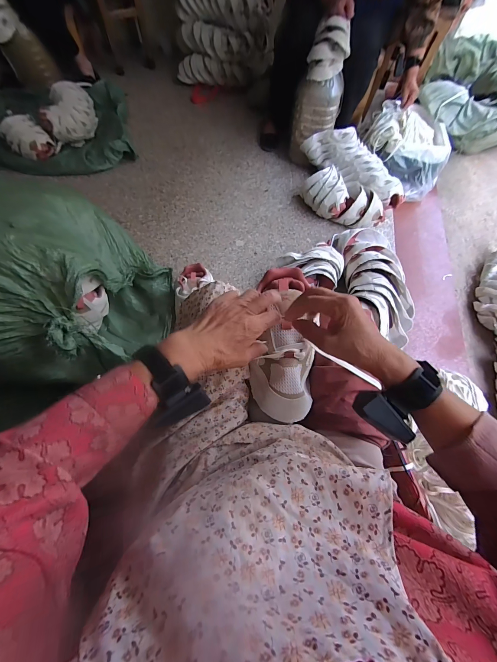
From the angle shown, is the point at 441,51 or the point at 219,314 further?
the point at 441,51

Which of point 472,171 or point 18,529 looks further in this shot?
point 472,171

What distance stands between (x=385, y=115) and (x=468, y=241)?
70.9cm

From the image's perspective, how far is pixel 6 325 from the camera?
58.3 cm

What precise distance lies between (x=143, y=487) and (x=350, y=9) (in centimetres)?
169.2

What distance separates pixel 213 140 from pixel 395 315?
4.194 feet

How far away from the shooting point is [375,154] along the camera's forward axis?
1248 mm

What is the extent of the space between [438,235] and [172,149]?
1.34m

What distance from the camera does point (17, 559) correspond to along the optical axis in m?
0.18

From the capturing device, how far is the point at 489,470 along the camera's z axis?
27.1 centimetres

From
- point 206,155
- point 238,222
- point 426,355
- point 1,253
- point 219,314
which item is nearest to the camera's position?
point 219,314

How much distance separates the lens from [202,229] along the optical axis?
3.759 feet

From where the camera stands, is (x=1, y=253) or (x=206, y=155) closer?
(x=1, y=253)

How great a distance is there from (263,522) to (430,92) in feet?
6.51

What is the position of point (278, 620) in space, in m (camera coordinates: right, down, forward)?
(0.018, 0.176, 0.166)

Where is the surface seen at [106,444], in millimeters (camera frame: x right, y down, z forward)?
(-134, 107, 256)

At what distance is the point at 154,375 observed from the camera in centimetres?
28.3

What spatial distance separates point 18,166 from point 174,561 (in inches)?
67.11

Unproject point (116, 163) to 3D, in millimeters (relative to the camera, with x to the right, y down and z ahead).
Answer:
(-630, -797, 1293)

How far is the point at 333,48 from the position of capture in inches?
44.13

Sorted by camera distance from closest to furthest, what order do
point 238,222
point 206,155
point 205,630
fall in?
point 205,630
point 238,222
point 206,155

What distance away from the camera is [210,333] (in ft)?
1.07

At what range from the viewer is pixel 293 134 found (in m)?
1.32
